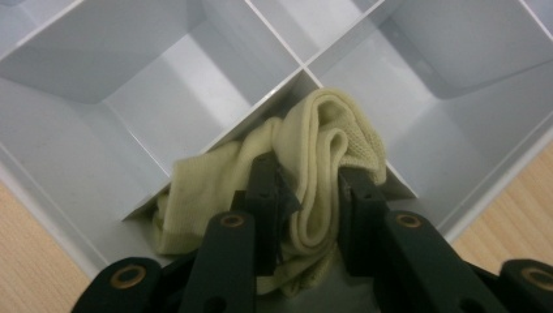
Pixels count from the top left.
(1) Depth of pixel 500,245 from the viewer? Tell me briefly.
Solution: Pixel 500,245 lies at roughly 156 mm from the camera.
(2) Please report the distance between the lens and pixel 22,266. Use a full sentence.
Solution: The estimated depth of pixel 22,266 from the camera is 136 mm.
(3) distance camera pixel 94,68
Tell me briefly.
Solution: The camera sees pixel 94,68 at a depth of 117 mm.
(4) how far away is pixel 224,106 from the camera in this shot
Tell me briefly.
Solution: Judging by eye, pixel 224,106 is 145 mm from the camera.
